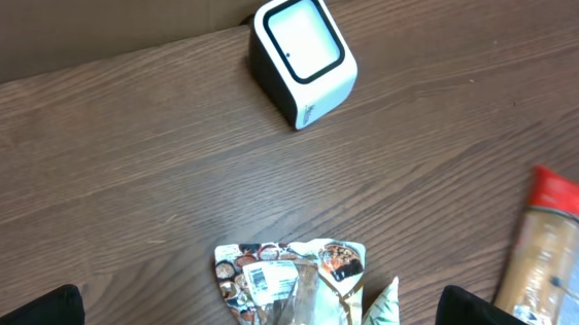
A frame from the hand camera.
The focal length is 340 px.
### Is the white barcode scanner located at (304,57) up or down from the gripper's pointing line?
Up

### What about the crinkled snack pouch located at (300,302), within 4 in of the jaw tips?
Nope

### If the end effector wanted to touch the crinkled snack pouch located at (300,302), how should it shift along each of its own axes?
1.7 in right, 6.4 in down and 6.3 in forward

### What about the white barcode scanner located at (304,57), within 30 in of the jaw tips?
Yep

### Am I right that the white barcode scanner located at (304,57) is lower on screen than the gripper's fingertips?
Nope

